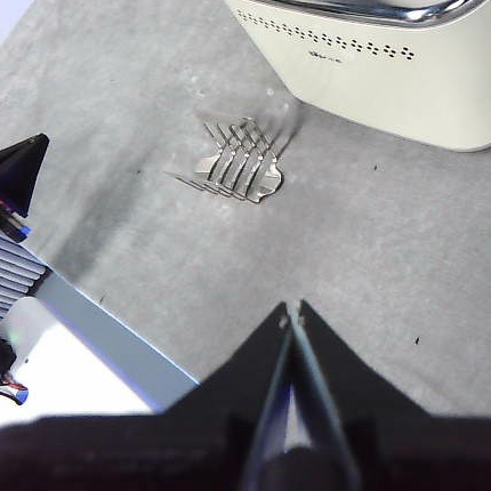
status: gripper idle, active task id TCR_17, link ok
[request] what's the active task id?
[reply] TCR_17
[request] Distance from the jaw tips to the toaster located at (397, 46) along the approach axis?
[reply] 245 millimeters
[request] Work out how far left or right the toaster located at (397, 46) is from the claw.
[reply] 67 millimeters to the right
[request] Is the rack located at (240, 160) leftwards compared to the claw?
[reply] yes
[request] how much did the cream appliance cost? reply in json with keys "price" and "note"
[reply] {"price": null, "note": "can't tell the price from the photo"}
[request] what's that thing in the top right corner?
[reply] a cream-colored toaster
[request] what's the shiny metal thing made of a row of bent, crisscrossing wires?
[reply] a small metal wire rack
